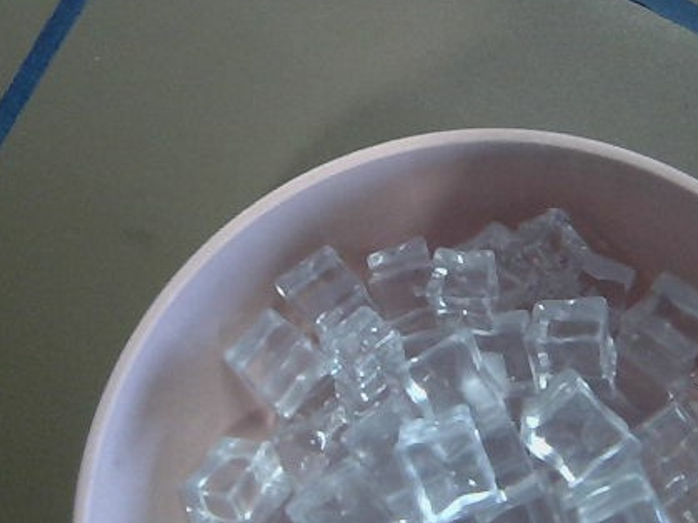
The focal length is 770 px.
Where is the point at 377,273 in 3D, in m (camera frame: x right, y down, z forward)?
(0.009, 0.004, 0.239)

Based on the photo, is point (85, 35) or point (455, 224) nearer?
point (455, 224)

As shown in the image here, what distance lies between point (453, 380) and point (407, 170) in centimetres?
6.4

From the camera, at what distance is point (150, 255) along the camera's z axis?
0.299 metres

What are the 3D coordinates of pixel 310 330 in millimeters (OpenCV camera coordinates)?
(-12, 21, 240)

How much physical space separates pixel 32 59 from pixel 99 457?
179 mm

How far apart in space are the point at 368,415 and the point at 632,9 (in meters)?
0.180

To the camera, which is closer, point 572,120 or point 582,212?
point 582,212

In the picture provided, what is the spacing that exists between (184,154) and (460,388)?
14.5 cm

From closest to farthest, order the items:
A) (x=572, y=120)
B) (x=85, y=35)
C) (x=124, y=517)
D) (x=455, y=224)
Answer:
1. (x=124, y=517)
2. (x=455, y=224)
3. (x=572, y=120)
4. (x=85, y=35)

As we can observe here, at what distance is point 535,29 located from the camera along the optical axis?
283 millimetres

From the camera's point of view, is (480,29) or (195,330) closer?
(195,330)

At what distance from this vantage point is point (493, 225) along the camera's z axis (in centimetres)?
23.7

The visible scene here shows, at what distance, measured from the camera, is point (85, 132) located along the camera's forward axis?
0.304 metres

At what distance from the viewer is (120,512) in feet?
0.696

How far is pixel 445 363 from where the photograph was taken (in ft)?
0.734

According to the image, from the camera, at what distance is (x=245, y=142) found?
0.971 ft

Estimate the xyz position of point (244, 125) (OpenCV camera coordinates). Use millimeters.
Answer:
(-40, -52, 296)

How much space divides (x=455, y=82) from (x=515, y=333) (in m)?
0.108

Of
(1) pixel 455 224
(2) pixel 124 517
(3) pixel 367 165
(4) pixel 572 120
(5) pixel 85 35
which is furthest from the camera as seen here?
(5) pixel 85 35

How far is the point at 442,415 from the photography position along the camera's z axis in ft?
0.719

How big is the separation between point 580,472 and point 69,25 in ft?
0.813

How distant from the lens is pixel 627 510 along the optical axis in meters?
0.221
